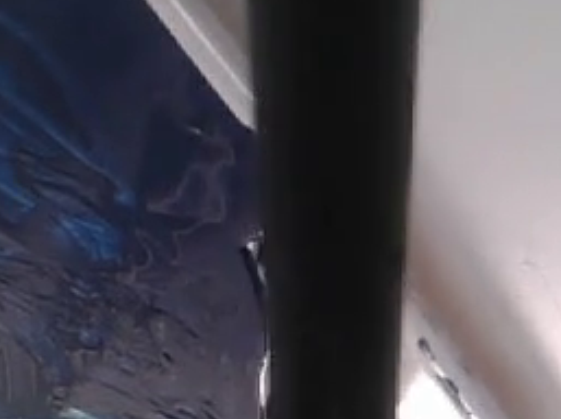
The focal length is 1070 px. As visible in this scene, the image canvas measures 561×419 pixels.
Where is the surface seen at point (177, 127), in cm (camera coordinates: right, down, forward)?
(-1.9, -1.5, 19.6)

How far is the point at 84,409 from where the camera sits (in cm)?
33.7

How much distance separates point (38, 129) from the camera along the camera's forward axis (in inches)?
8.64

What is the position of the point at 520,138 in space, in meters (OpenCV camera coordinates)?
(0.036, -0.011, 0.161)

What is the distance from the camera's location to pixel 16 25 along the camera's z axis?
0.20 meters

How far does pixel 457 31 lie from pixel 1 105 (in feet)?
0.35

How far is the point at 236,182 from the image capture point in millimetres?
200

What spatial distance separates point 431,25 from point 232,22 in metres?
0.03

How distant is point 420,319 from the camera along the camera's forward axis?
0.19 meters

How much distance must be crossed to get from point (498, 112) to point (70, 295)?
0.15m

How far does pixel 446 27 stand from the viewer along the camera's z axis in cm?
15.1

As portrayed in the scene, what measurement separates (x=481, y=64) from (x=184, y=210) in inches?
3.26

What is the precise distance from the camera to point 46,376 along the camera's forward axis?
32.9 cm

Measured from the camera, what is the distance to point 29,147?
22.7 centimetres

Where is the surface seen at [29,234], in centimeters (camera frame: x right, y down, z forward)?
(-5.9, 0.6, 25.8)

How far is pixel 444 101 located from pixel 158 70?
0.168ft

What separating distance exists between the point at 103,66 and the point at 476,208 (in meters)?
0.07

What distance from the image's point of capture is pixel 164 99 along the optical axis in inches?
7.53
